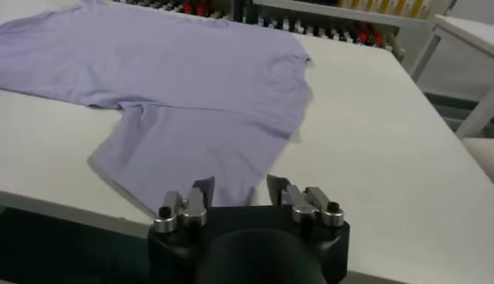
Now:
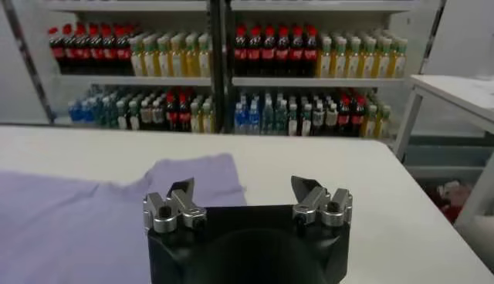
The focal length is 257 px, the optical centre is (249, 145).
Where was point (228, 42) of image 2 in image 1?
out of view
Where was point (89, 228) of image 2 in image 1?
[128, 59]
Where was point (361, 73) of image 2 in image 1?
[385, 8]
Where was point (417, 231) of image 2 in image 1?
[399, 101]
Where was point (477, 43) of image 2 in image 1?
out of view
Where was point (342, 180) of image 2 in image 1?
[345, 66]
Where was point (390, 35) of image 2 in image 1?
out of view
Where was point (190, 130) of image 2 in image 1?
hidden
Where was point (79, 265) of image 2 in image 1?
[123, 75]
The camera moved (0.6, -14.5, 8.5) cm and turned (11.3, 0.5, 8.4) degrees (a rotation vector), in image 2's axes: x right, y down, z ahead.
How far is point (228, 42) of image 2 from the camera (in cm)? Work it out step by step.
Match in image 1: out of view, so can't triangulate
Estimated depth ≈ 122.0 cm
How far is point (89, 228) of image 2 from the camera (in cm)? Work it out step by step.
Match in image 1: (128, 59)
Lens distortion: small
With the camera's turn undone = (128, 59) rotated by (-11.3, -0.5, -8.4) degrees = (123, 130)
Shift in y = 130 − 228 = -98 px
Pixels from centre = 130 − 145 = -15 px
Depth = (focal length × move down − pixels from centre × move ahead) ÷ shift = (257 × (-14.5) − (-15) × 8.5) ÷ (-98) = (-3726.5 − (-127.5)) ÷ (-98) = -3599 ÷ (-98) = 36.7 cm
